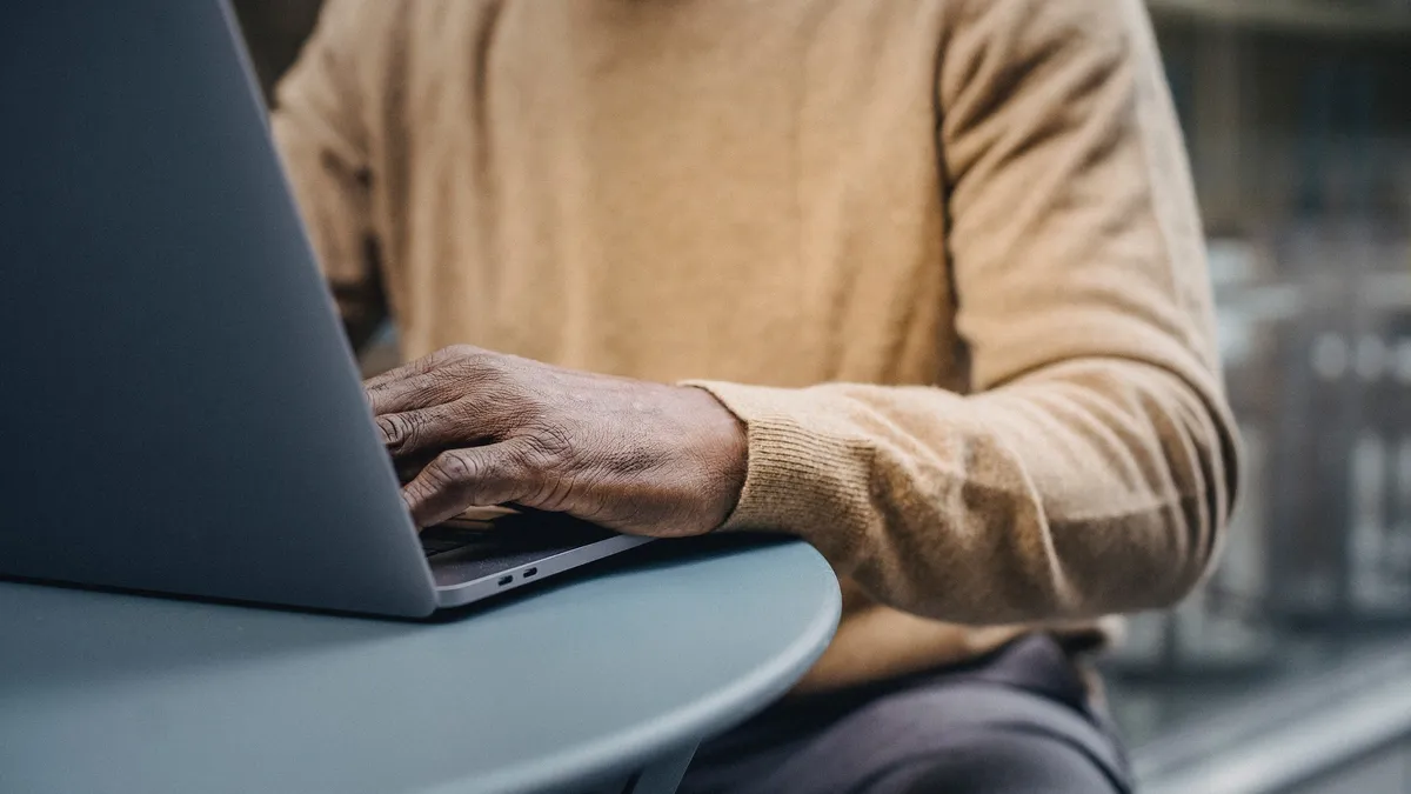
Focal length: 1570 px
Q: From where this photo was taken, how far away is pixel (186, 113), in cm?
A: 52.7cm
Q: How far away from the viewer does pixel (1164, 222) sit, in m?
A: 0.956m
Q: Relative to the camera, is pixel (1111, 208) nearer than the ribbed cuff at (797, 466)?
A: No
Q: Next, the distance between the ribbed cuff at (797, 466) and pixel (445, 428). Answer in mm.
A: 164mm
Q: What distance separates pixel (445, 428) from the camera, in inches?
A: 26.0in
